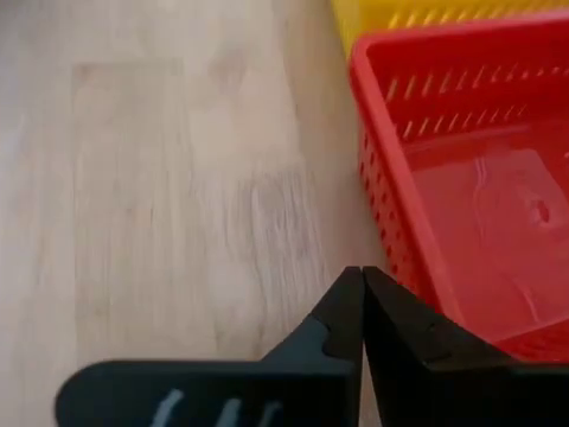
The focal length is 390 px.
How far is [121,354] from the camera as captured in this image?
0.139m

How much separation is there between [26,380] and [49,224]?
0.054 metres

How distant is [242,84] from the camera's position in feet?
0.581

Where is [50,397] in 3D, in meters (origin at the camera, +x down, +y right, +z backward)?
(0.061, -0.077, -0.134)

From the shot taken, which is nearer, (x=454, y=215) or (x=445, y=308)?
(x=445, y=308)

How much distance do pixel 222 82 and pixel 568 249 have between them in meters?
0.166

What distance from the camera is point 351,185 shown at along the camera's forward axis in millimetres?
162

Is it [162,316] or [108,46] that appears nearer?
[162,316]

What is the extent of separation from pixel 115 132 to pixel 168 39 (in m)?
0.052

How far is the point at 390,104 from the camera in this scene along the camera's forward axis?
140 mm

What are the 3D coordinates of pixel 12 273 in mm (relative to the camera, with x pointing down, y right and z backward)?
(21, -97, -147)

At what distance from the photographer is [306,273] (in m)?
0.149

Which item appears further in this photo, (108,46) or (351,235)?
(108,46)

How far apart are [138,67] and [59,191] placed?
0.210ft

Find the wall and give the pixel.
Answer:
(379,242)

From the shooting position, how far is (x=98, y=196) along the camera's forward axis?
0.157 metres

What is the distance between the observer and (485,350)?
0.192 feet

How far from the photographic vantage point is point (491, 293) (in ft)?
0.467
